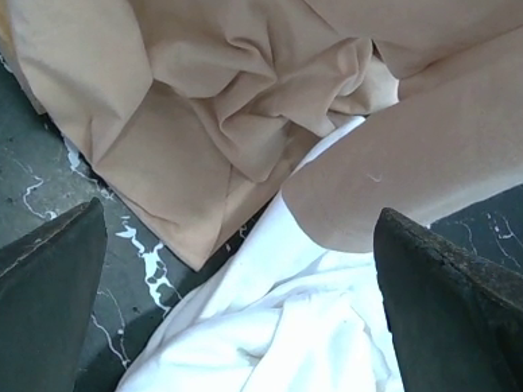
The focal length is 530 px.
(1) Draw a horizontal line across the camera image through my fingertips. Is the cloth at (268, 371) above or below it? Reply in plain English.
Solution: The cloth at (268, 371) appears below the fingertips in the camera image.
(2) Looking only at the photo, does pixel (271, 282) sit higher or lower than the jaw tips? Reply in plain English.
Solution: Pixel (271, 282) is lower in the photo.
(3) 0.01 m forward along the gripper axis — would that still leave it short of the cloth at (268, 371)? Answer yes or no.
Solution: Yes.
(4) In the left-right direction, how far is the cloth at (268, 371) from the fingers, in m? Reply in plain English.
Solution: In the left-right direction, the cloth at (268, 371) is displaced from the claw by 0.018 m right.
